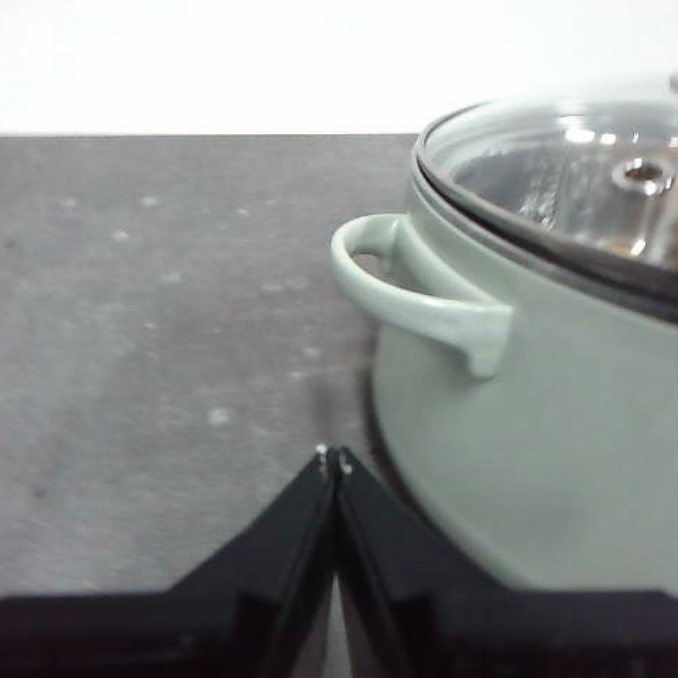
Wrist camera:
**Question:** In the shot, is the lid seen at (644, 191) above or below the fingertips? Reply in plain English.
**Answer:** In the shot, the lid seen at (644, 191) is above the fingertips.

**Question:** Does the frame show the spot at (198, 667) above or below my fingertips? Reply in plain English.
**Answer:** In the frame, the spot at (198, 667) is below the fingertips.

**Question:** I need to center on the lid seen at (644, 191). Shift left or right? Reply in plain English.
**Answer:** I'd say right.

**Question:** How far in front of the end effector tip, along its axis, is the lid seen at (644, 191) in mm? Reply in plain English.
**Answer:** 222mm forward.

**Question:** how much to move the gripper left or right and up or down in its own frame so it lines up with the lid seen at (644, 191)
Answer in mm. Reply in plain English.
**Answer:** Go 160mm right and 27mm up.

